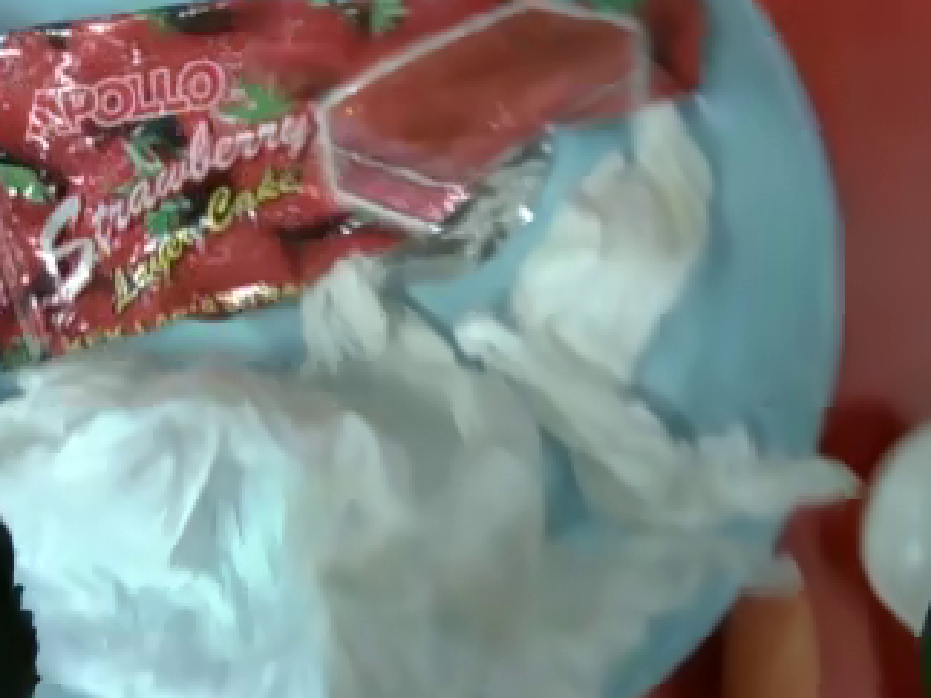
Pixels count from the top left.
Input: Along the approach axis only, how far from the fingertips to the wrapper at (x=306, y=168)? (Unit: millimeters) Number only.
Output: 94
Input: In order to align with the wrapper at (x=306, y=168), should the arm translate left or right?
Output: left
